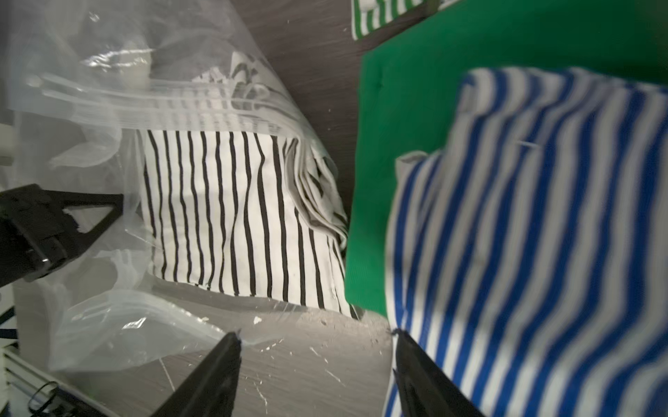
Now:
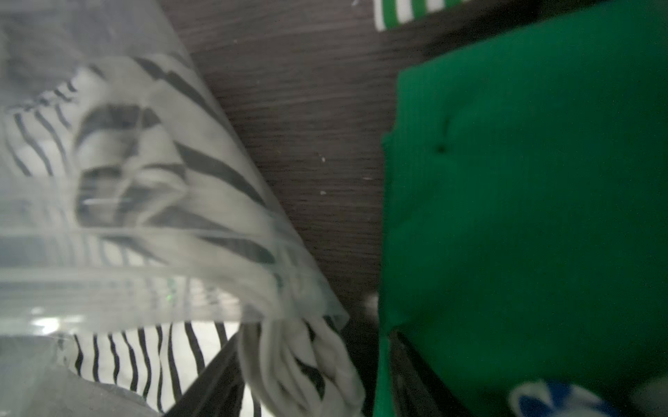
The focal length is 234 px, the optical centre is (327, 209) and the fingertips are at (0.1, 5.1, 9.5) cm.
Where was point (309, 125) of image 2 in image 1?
[321, 92]
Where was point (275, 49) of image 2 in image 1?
[305, 55]
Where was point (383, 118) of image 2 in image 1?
[357, 83]
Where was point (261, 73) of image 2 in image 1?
[298, 67]
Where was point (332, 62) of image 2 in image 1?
[334, 58]
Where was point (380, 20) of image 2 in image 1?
[354, 35]
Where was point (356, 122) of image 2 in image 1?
[345, 88]
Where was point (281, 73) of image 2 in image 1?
[308, 67]
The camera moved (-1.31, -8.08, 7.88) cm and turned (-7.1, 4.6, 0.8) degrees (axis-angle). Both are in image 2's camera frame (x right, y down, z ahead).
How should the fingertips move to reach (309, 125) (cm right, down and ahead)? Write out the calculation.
Same point in image 1: (321, 92)
Lens distortion: small, but non-square pixels can throw off triangulation
Depth by eye ≈ 10.5 cm
Right of the camera ≈ -0.8 cm
Down from the camera ≈ -3.5 cm
From the fingertips = (right, down, depth) - fingertips = (-0.8, -3.5, 10.5) - (0.1, 5.1, 9.5) = (-0.9, -8.6, 1.0) cm
Would closing now pinch that exact spot? no
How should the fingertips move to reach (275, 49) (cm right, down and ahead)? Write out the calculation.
Same point in image 1: (305, 55)
Lens distortion: small, but non-square pixels can throw off triangulation
Depth by eye ≈ 10.2 cm
Right of the camera ≈ -2.2 cm
Down from the camera ≈ -6.5 cm
From the fingertips = (right, down, depth) - fingertips = (-2.2, -6.5, 10.2) - (0.1, 5.1, 9.5) = (-2.3, -11.6, 0.7) cm
Would closing now pinch that exact spot? no
